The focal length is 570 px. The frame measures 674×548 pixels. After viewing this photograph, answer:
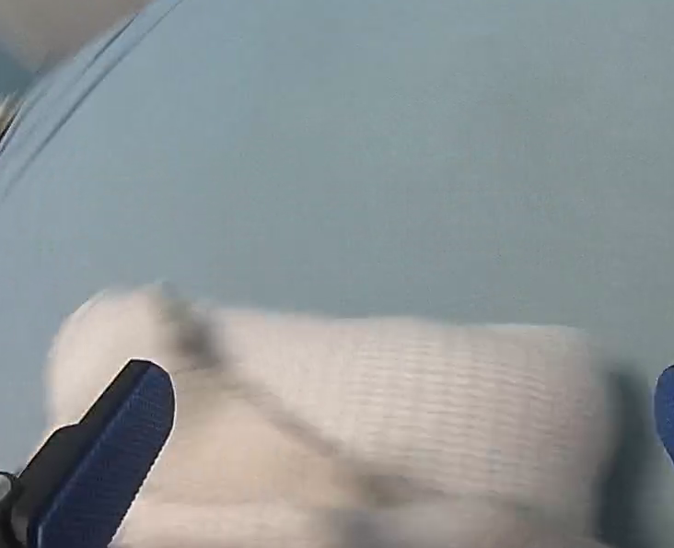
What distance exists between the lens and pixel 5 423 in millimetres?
503

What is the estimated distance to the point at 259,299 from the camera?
1.232 feet

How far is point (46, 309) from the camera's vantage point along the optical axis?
545 millimetres

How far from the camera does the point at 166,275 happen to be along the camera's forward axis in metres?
0.444

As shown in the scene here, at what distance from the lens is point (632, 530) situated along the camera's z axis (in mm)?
182
